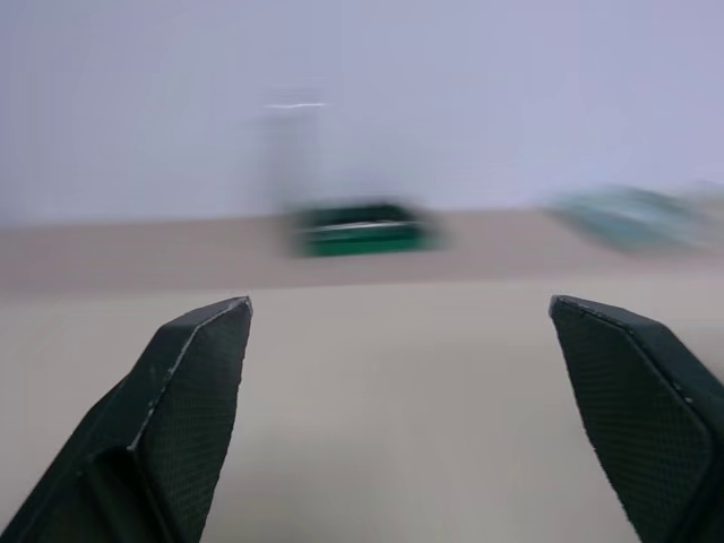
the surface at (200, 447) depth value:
7cm
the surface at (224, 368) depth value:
8cm
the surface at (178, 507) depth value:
6cm
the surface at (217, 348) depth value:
8cm
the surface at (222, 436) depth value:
8cm
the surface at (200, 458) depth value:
7cm
